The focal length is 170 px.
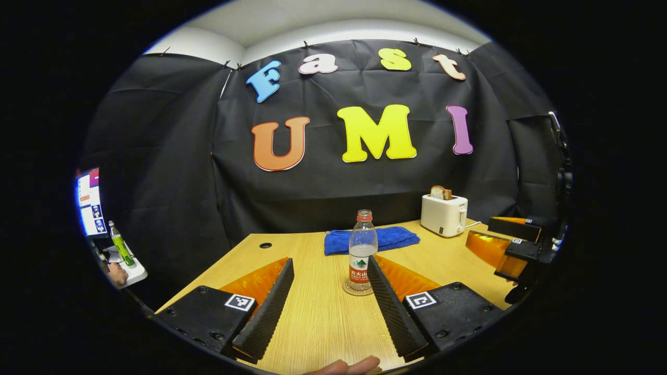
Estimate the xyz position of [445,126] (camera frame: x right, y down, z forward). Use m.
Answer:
(0.548, -0.354, 0.615)

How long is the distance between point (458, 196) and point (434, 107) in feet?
1.67

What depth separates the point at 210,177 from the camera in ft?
2.14

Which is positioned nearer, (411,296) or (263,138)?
(411,296)

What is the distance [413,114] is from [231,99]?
971 millimetres

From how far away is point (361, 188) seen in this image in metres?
0.67

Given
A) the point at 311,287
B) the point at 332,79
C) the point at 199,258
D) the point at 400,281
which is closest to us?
the point at 400,281

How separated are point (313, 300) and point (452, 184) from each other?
774 millimetres

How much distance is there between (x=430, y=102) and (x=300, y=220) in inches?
35.88

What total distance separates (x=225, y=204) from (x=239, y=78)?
872 millimetres

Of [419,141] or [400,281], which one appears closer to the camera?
[400,281]

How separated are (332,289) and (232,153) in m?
0.76

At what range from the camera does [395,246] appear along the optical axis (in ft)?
1.59

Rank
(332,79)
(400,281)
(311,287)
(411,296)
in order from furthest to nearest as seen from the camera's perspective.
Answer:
1. (332,79)
2. (311,287)
3. (400,281)
4. (411,296)

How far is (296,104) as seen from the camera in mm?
684

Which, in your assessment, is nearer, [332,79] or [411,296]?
[411,296]

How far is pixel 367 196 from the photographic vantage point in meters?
0.67

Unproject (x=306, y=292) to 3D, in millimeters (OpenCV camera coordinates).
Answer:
(-57, 251, 297)

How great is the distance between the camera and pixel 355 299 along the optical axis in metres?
0.27

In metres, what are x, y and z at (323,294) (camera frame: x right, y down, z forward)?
(-0.018, 0.249, 0.291)

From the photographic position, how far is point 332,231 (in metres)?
0.66

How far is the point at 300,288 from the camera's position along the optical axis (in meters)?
0.31

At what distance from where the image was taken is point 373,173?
2.174 ft
